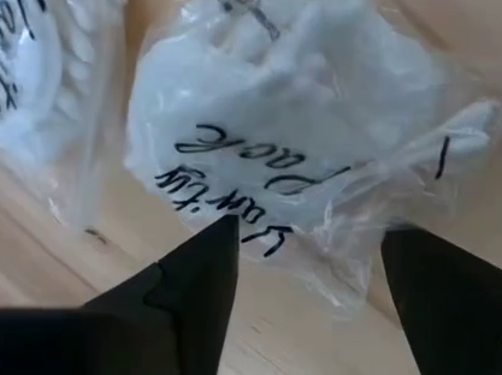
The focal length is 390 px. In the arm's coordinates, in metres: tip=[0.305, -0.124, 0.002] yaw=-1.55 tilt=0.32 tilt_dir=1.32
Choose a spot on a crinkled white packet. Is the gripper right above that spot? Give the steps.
Crinkled white packet: pixel (303, 119)
Going straight down, the gripper lands at: (319, 214)
Offset right in the image ≈ 0.003 m
Offset up in the image ≈ 0.034 m
Image right, in the arm's axes = (cos(yaw), sin(yaw)) = (cos(-1.55), sin(-1.55)) = (0.021, -1.000)
Image up, in the arm's axes = (-sin(yaw), cos(yaw)) = (1.000, 0.021)
Move = offset right * image right + offset up * image up = 0.003 * (0.021, -1.000) + 0.034 * (1.000, 0.021) = (0.034, -0.002) m
New position = tip + move = (0.305, -0.124) + (0.034, -0.002) = (0.339, -0.126) m
Length of the move = sqrt(0.034^2 + (-0.002)^2) = 0.034 m
Lined up (within 0.02 m)? 0.034 >= 0.02, so no
